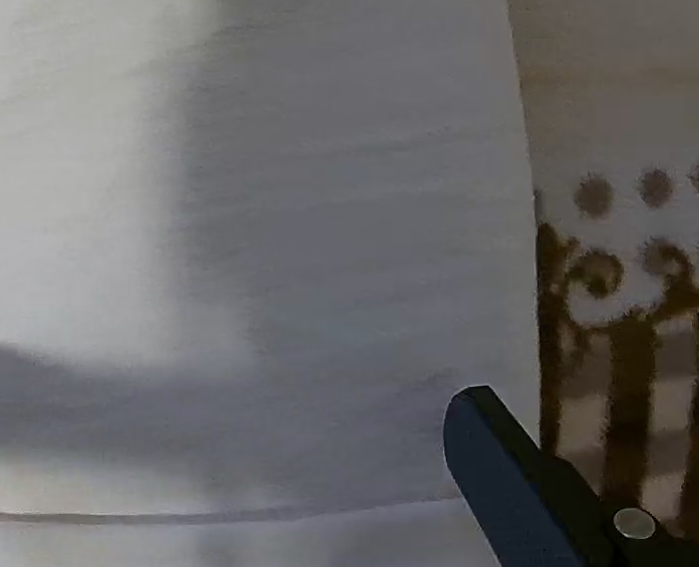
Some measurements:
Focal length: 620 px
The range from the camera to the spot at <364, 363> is 12.8 centimetres.
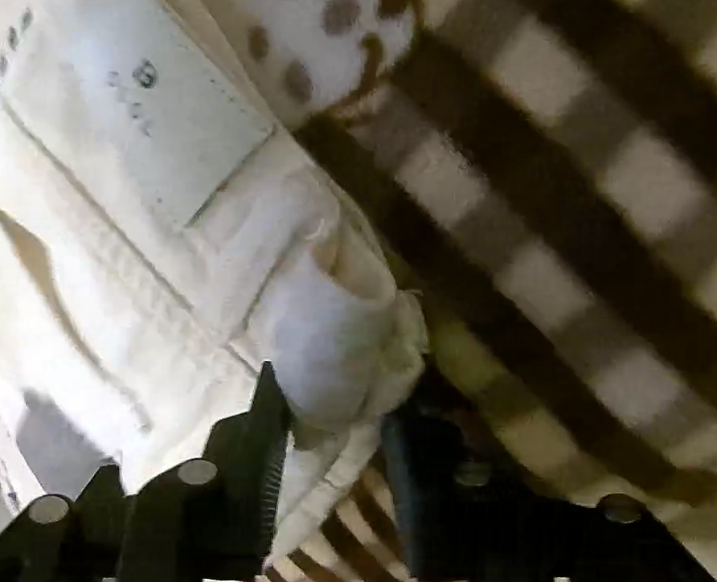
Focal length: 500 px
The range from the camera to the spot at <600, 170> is 8.3 centimetres.
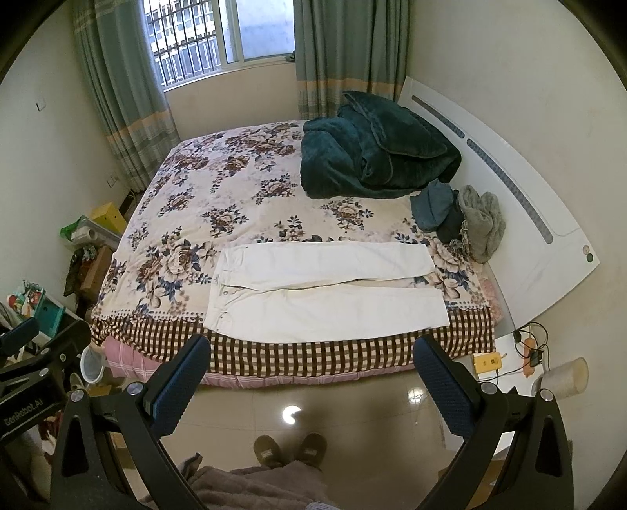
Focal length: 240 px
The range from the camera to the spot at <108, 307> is 82.5 centimetres.
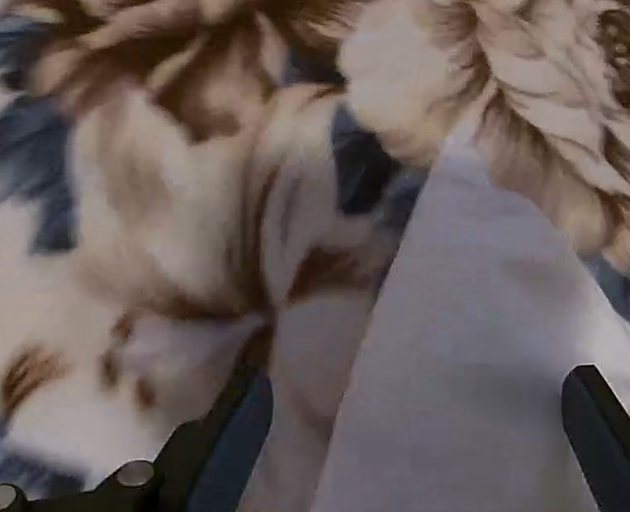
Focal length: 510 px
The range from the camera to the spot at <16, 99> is 17.0 centimetres.
